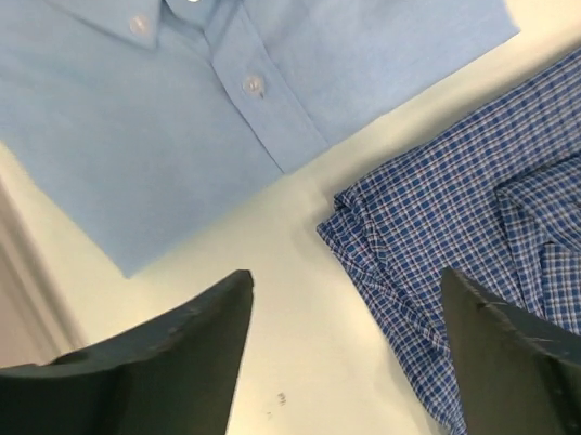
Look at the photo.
Question: As seen in the picture, which way should the gripper move horizontally to make room between itself and the pale blue shirt at 218,76? Answer in JSON.
Answer: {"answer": "right"}

Question: From the wrist camera's view, toward which side should the checked cloth at 564,184 be moved to get in line with the gripper? Answer in JSON.
Answer: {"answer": "left"}

Question: In screen terms, is the pale blue shirt at 218,76 up or down from the checked cloth at 564,184? Answer in JSON.
Answer: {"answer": "up"}

